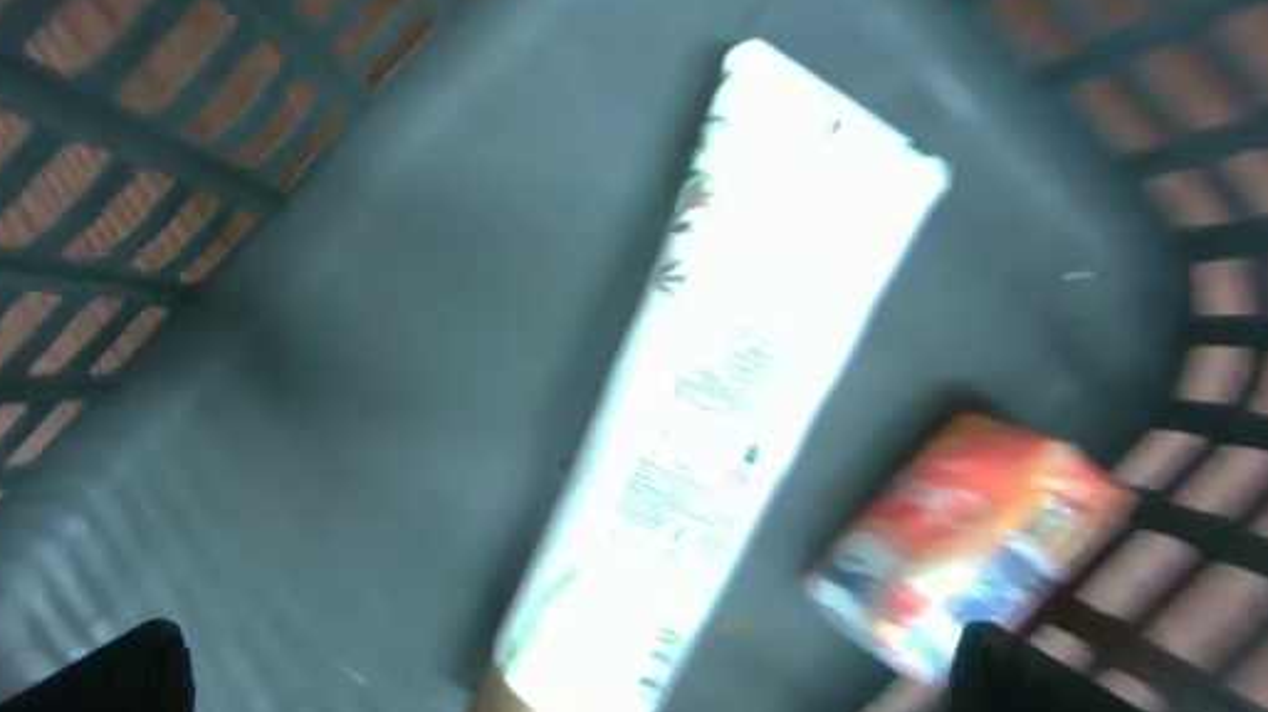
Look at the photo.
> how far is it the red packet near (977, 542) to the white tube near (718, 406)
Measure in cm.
~7.4 centimetres
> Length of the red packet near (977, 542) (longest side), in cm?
~7.3 centimetres
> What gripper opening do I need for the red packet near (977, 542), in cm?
~4.9 centimetres
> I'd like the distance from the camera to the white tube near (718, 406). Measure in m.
~0.206 metres
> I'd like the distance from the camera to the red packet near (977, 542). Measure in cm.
~20.3 centimetres
